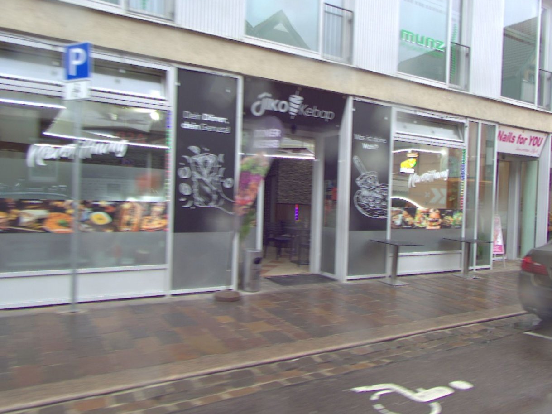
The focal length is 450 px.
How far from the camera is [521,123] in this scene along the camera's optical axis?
10627 millimetres

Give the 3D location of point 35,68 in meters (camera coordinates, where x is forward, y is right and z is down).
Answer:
(5.62, -3.07, -1.69)

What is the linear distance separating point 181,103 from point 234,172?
4.04 feet

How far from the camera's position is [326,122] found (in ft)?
26.8

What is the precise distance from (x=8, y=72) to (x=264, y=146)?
10.3 feet

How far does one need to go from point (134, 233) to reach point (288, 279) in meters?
2.77

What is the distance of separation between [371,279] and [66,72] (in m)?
5.83

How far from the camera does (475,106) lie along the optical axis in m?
9.63

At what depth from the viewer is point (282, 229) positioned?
460 inches

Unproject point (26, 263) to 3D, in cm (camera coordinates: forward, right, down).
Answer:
(535, -302, 65)

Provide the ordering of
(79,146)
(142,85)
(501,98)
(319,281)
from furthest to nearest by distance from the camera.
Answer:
1. (501,98)
2. (319,281)
3. (142,85)
4. (79,146)

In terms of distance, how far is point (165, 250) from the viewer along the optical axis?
6190 millimetres

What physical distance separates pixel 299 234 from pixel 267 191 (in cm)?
387

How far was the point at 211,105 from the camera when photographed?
255 inches

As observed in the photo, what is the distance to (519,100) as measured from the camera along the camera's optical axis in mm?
10551

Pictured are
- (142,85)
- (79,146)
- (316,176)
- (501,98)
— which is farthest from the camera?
(501,98)

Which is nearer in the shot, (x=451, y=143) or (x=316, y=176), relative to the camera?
(x=316, y=176)

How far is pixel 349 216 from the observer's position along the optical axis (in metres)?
7.97

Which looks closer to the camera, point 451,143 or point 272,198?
point 451,143

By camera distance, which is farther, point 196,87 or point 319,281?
point 319,281

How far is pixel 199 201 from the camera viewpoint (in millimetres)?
6511

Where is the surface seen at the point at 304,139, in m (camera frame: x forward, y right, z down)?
(12.69, 0.83, -1.85)

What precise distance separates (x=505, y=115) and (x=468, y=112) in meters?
1.36
